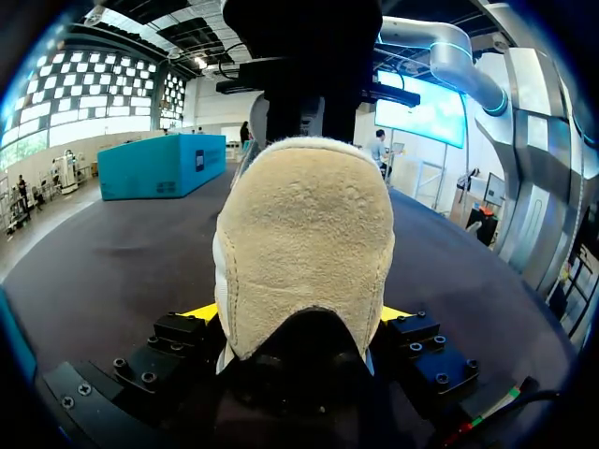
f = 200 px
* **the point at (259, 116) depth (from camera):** 122 mm
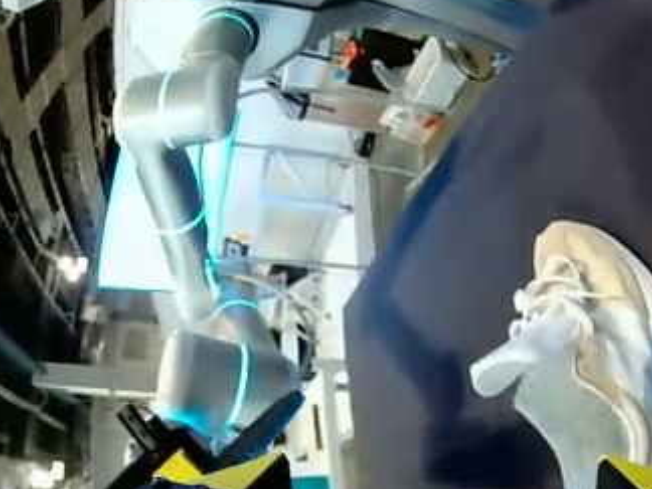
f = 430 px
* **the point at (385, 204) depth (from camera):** 3275 mm
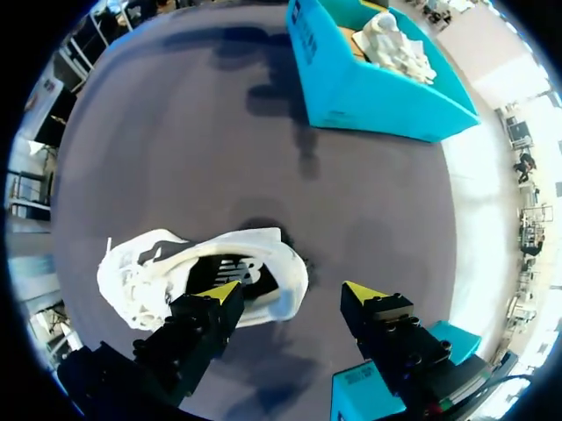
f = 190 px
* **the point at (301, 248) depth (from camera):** 234 mm
